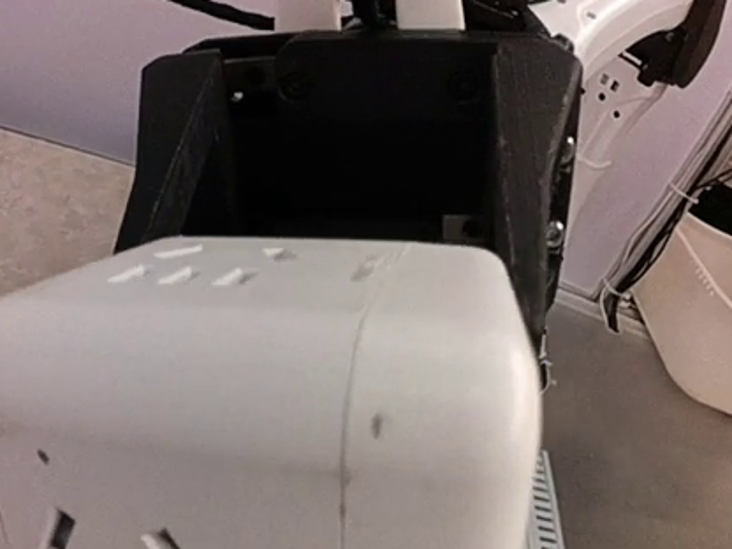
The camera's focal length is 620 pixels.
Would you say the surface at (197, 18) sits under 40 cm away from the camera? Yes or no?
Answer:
No
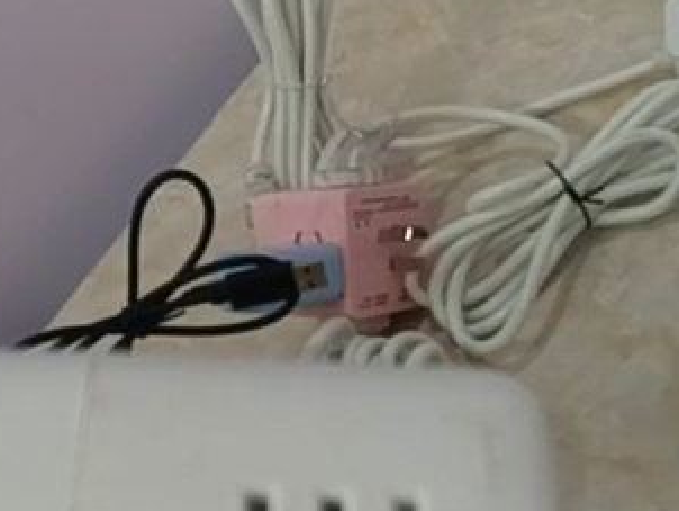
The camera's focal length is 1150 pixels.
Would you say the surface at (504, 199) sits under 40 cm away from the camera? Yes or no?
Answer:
No
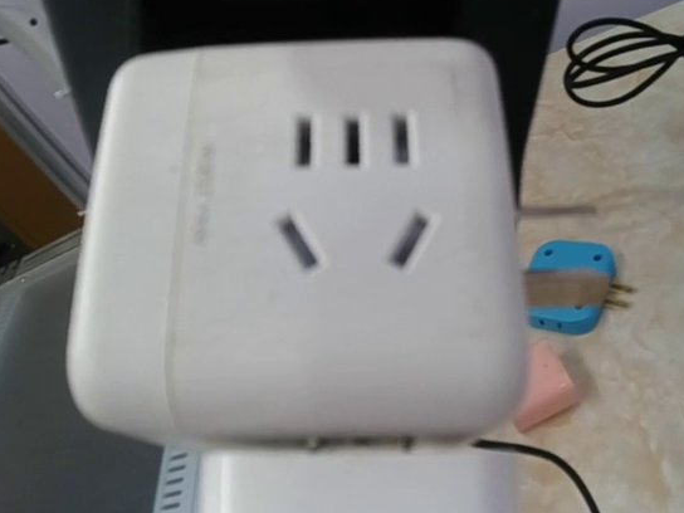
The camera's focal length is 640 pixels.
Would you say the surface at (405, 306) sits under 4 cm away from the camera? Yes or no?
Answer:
No
